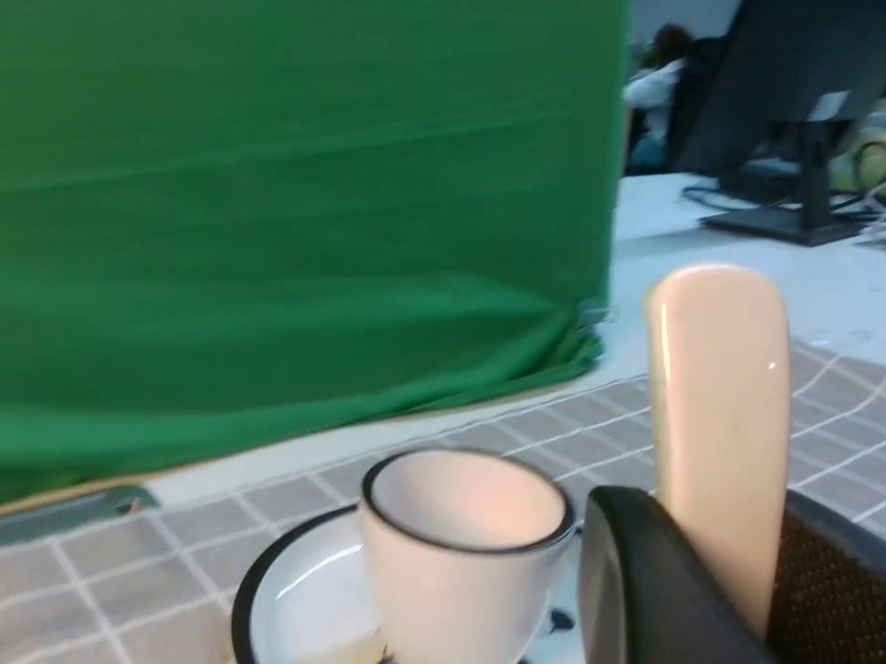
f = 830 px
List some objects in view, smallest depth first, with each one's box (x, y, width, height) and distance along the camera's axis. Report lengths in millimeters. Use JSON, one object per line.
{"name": "white cup", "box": [358, 449, 217, 215], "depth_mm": 267}
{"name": "white plate", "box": [232, 506, 352, 158], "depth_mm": 348}

